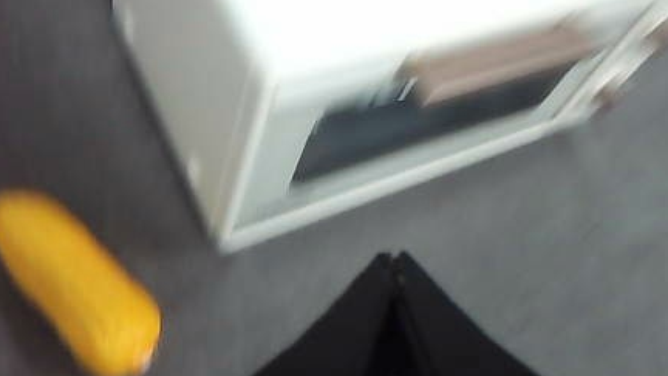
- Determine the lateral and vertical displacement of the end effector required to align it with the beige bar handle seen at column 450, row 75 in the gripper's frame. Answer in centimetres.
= 3.2 right, 3.5 down
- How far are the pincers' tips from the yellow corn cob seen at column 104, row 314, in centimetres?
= 33.2
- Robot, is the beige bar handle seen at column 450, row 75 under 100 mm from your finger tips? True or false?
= False
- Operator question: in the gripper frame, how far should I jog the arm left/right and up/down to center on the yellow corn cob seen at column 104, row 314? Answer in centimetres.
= 16.5 left, 16.6 down
